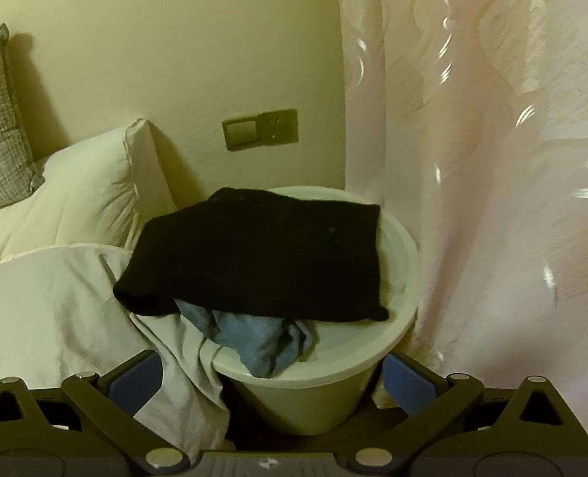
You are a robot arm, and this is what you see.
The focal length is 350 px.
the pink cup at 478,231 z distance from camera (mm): No pink cup in view.
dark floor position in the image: 349,436
